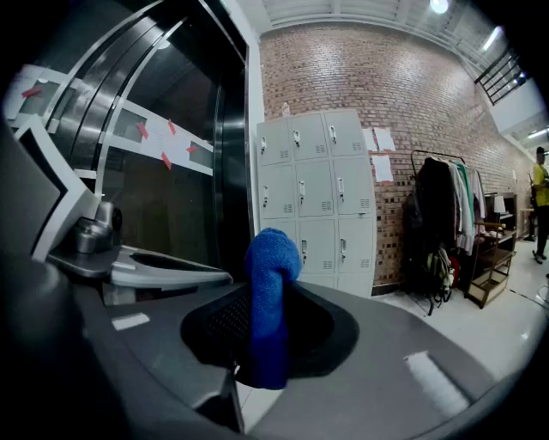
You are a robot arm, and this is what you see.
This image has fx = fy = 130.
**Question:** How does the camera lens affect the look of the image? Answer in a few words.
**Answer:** Fisheye distortion with dark corners.

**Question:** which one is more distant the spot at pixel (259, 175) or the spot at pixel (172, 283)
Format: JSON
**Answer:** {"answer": "spot at pixel (259, 175)"}

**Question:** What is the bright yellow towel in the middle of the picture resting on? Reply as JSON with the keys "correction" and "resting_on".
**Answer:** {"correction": "the towel is blue, not yellow", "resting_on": "a dark grey and black surface"}

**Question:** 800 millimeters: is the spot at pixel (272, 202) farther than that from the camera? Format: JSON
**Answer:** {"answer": true}

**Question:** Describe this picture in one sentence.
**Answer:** A wide-angle view of an indoor space shows a rolled blue cloth on a dark grey surface, with pale lockers against a brick wall, a rack of clothes and a person at the right edge.

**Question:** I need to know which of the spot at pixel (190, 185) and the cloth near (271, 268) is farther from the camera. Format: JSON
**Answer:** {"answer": "spot at pixel (190, 185)"}

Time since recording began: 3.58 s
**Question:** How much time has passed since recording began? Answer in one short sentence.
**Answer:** 3.58 s have passed since recording began.

